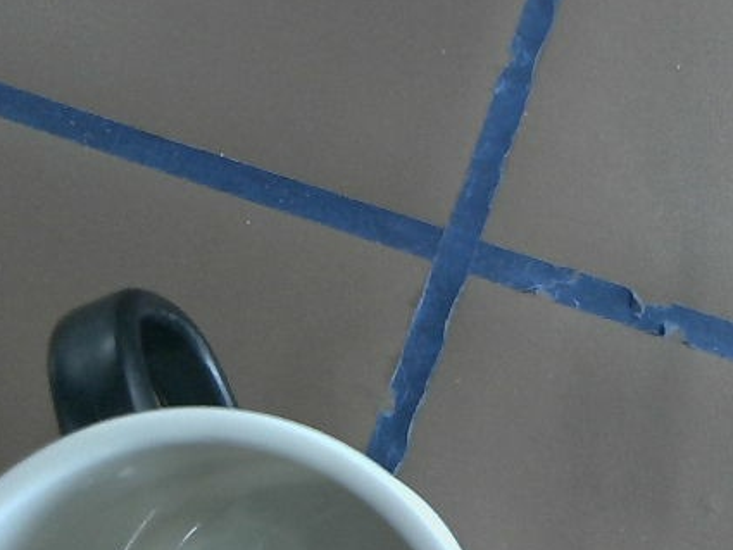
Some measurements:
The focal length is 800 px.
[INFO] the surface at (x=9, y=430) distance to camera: 223 millimeters
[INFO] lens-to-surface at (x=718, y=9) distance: 224 millimeters
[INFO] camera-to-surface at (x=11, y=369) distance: 227 millimeters
